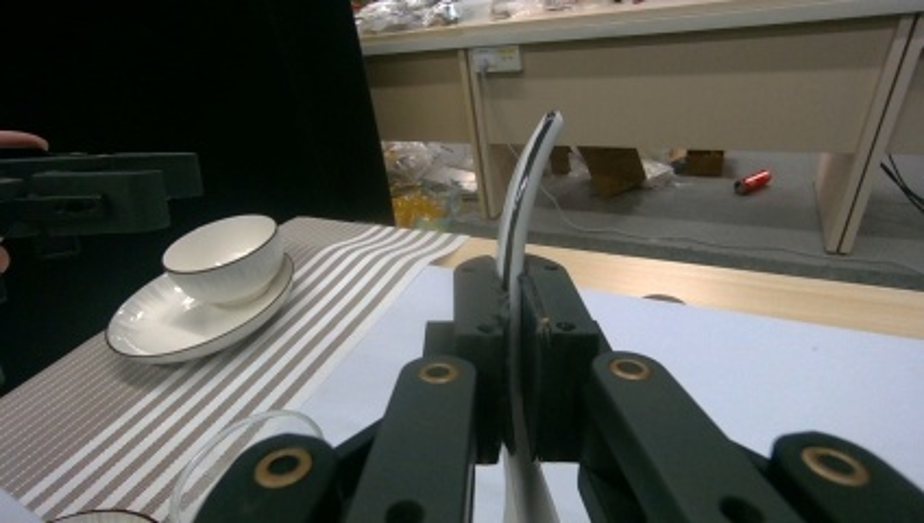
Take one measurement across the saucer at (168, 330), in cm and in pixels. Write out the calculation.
Real size: about 17.3 cm
Edge pixels: (108, 328), (287, 300)
Apparent size = sqrt((287 - 108)^2 + (328 - 300)^2) = 181 px
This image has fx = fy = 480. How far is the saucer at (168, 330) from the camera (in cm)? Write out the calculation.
Depth = focal length * real size / apparent size = 480 * 17.3 / 181 = 45.9 cm
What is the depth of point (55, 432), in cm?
39.2
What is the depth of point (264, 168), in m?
1.189
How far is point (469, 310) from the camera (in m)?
0.085
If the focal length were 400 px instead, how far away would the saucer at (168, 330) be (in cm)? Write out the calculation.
Depth = focal length * real size / apparent size = 400 * 17.3 / 181 = 38.2 cm
